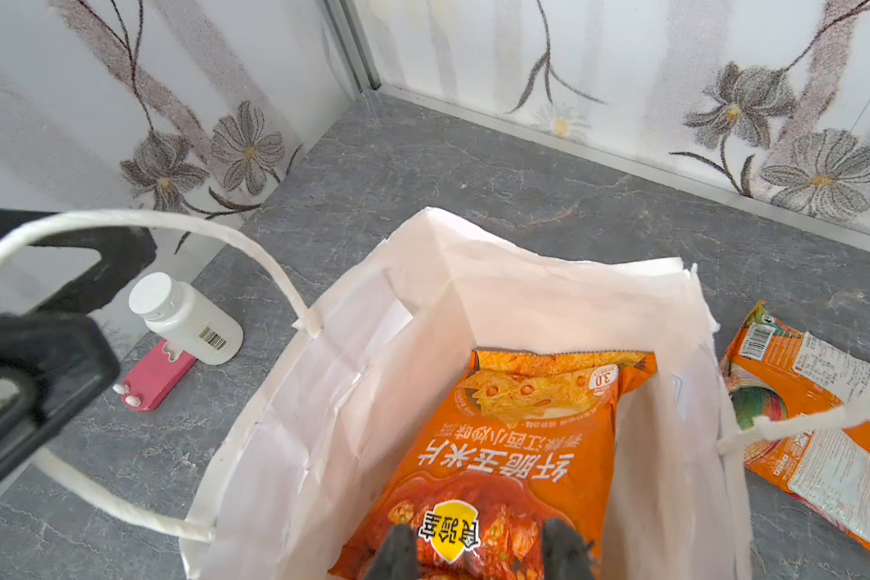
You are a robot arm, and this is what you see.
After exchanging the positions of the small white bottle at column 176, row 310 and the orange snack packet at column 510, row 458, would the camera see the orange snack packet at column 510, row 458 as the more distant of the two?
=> yes
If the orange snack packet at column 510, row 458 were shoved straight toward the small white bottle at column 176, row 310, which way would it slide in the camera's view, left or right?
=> left
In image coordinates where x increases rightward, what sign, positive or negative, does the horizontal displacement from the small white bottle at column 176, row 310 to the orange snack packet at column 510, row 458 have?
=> positive
